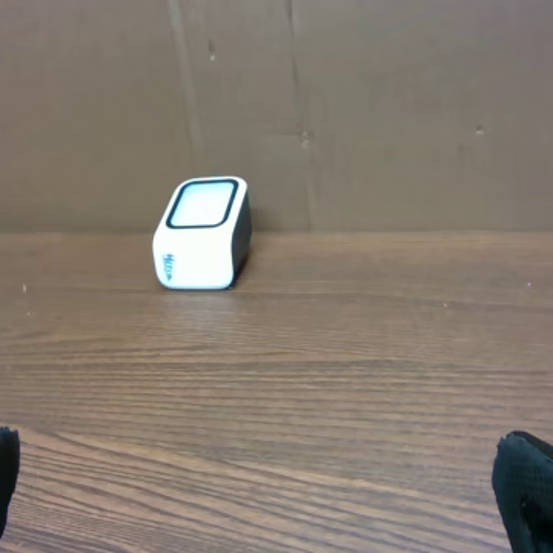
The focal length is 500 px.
Input: From fingertips to the white barcode scanner, what's the distance, in cm?
Output: Roughly 43.3 centimetres.
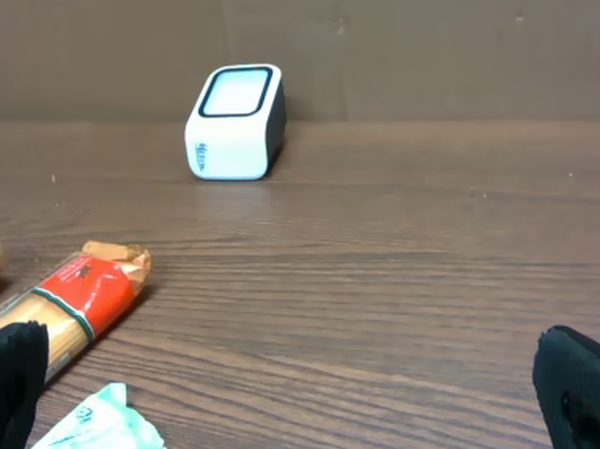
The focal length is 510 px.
Input: From fingertips to the white barcode scanner, what's the distance, in cm?
Output: Roughly 43.4 centimetres.
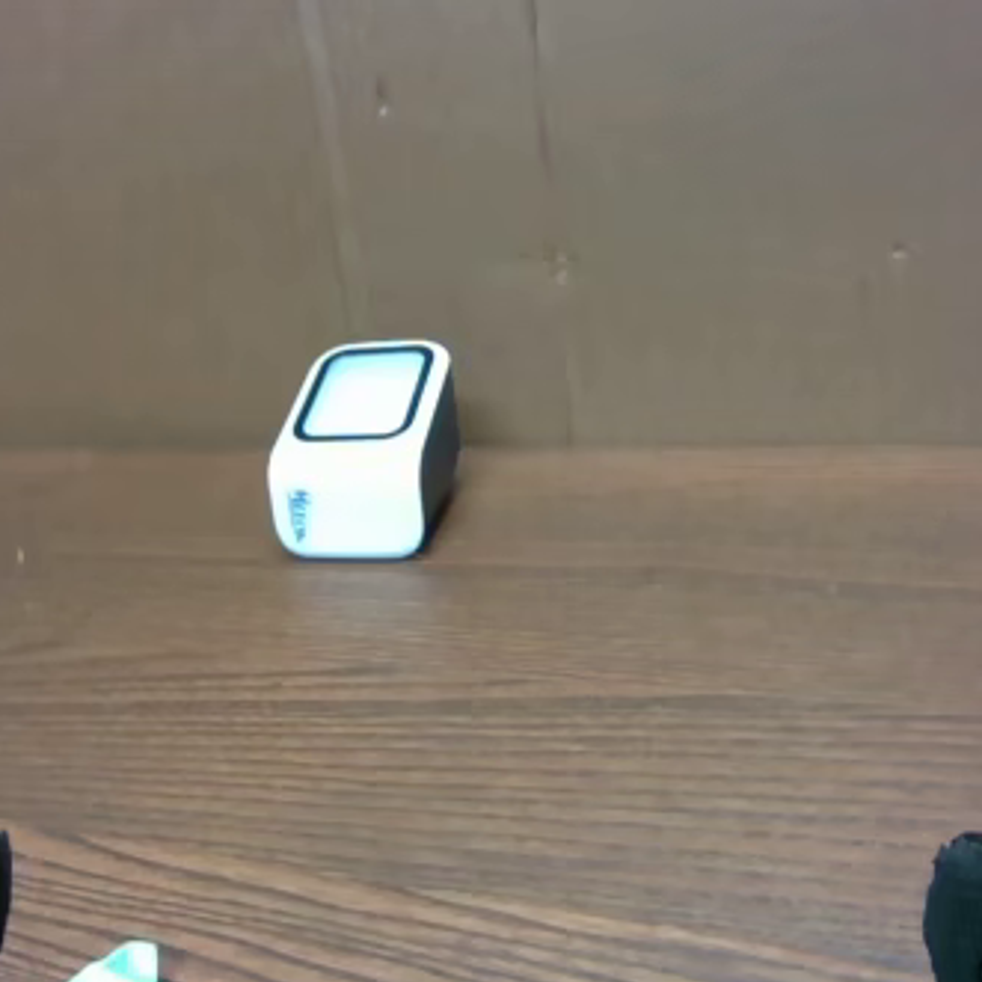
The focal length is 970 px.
Input: From fingertips to the white barcode scanner, what's the distance, in cm?
Output: Roughly 43.3 centimetres.
